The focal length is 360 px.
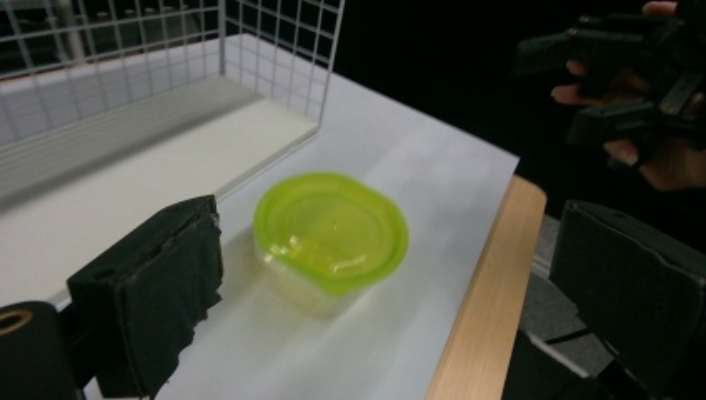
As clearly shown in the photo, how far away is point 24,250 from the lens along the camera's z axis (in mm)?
232

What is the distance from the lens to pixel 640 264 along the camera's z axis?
68 millimetres

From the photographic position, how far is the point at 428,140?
49.6cm

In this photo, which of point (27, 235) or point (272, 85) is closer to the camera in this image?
point (27, 235)

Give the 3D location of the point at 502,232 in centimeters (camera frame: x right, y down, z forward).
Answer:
(16.7, 3.6, 40.6)

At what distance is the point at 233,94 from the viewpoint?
0.441 metres

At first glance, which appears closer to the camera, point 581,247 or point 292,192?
point 581,247

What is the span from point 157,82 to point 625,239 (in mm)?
480

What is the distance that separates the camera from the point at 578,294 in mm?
83

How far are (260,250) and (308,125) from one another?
9.26 inches

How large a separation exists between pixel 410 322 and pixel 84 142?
0.319m

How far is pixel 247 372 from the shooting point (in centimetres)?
22.3

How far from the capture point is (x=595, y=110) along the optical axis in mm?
204

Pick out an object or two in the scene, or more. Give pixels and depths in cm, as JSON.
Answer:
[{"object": "tub", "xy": [330, 227], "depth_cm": 25.6}]

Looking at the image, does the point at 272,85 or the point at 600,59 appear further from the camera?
the point at 272,85

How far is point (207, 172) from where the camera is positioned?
0.328 metres

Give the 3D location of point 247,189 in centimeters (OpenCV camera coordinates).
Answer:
(-10.1, -1.1, 34.3)

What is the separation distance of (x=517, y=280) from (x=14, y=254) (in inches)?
15.81
